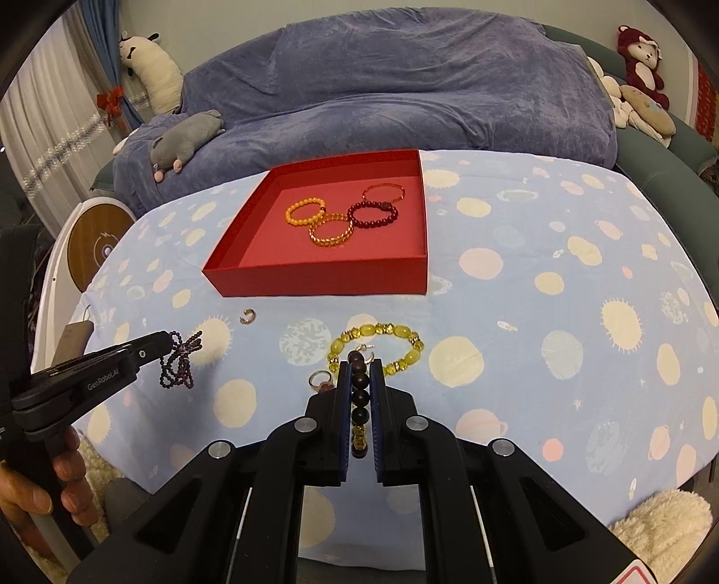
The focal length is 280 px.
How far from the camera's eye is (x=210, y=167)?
0.889 meters

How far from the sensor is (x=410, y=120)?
76.1 cm

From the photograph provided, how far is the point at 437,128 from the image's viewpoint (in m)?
0.754

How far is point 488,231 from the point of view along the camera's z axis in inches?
11.90

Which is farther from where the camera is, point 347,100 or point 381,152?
point 347,100

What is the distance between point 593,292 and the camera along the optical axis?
0.733ft

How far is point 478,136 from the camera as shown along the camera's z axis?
2.419ft

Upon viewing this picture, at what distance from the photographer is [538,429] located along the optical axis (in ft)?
0.542

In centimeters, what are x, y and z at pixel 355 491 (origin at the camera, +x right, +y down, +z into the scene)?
(-0.4, 13.6, 16.8)

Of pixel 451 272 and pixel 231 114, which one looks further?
pixel 231 114

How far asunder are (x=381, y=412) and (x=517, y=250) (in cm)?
27.6

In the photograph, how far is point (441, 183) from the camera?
38.1cm

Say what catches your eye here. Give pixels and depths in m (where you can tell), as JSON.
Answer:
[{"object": "red box", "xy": [324, 280], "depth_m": 0.263}, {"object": "yellow bead bracelet", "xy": [377, 351]}, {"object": "ring", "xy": [320, 380]}, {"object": "dark bead bracelet", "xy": [359, 395]}]

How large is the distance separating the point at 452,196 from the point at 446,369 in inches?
9.99

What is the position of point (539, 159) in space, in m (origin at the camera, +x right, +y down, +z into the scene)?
(0.346, -0.278, 0.406)

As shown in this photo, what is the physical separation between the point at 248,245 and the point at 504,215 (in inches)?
13.73

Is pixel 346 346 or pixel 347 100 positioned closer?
pixel 346 346

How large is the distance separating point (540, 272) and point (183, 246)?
533 millimetres
